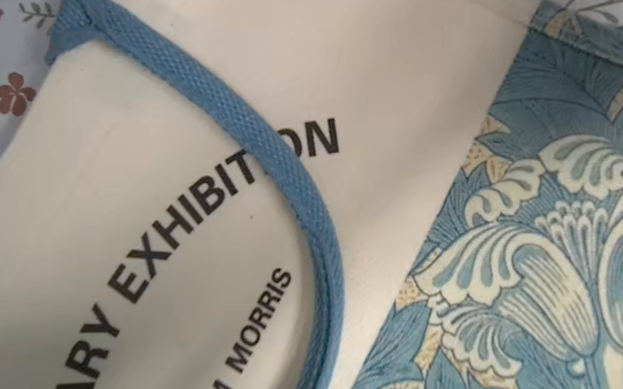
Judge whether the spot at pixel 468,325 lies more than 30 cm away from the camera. No.
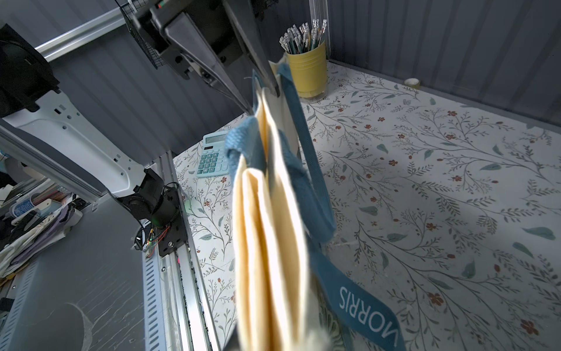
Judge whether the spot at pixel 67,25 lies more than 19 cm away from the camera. Yes.
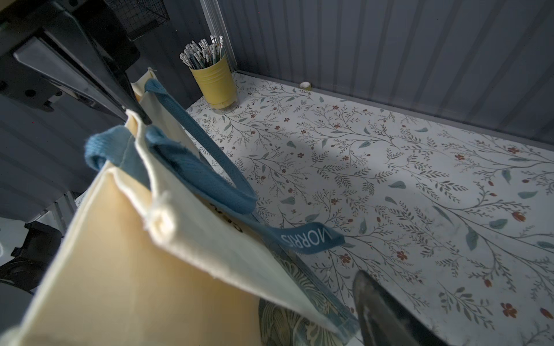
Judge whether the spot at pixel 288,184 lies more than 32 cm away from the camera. Yes.
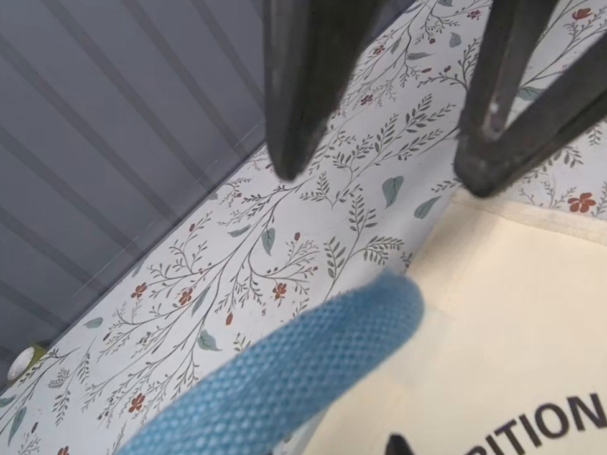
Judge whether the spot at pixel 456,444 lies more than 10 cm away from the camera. Yes.
